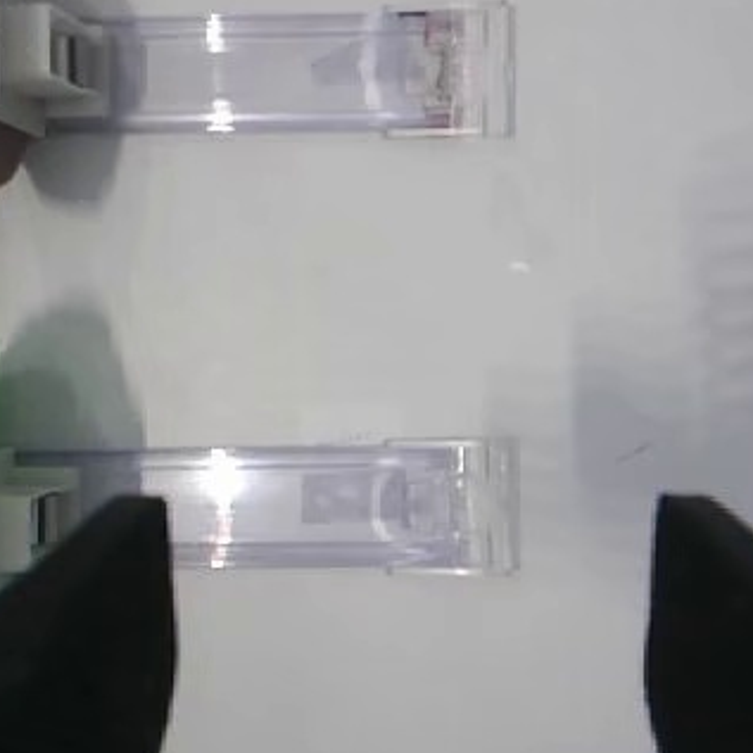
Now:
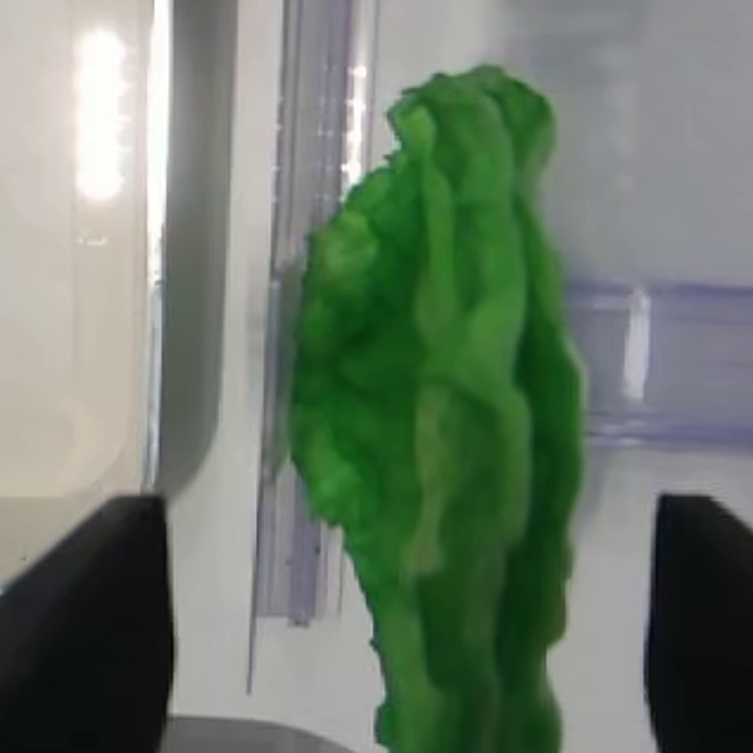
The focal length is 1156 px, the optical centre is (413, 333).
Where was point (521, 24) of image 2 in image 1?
[52, 287]
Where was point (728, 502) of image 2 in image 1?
[221, 604]
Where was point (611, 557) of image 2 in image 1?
hidden
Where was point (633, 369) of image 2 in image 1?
hidden
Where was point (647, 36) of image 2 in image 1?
[130, 289]
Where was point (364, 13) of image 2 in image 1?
out of view
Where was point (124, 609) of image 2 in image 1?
on the gripper
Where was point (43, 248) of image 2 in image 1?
out of view
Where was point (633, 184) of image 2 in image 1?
[131, 383]
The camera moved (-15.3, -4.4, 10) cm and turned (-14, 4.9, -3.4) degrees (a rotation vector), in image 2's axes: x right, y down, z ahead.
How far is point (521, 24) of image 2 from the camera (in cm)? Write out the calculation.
Match in image 1: (52, 287)
Lens distortion: small
With the camera's turn undone = (52, 287) rotated by (14, -4.9, 3.4) degrees = (-67, -38)
Shift in x = -67 - 521 = -588 px
Pixels from centre = -67 - 413 = -480 px
Depth = (focal length * move right - pixels from centre * move ahead) / shift = (1156 * (-15.3) - (-480) * 10) / (-588) = (-17686.8 - (-4800)) / (-588) = -12886.8 / (-588) = 21.9 cm
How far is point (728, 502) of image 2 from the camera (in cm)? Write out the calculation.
Match in image 1: (221, 604)
Lens distortion: small
With the camera's turn undone = (221, 604) rotated by (14, -4.9, 3.4) degrees = (116, 304)
Shift in x = 116 - 728 = -612 px
Pixels from centre = 116 - 413 = -297 px
Depth = (focal length * move right - pixels from centre * move ahead) / shift = (1156 * (-15.3) - (-297) * 10) / (-612) = (-17686.8 - (-2970)) / (-612) = -14716.8 / (-612) = 24.0 cm
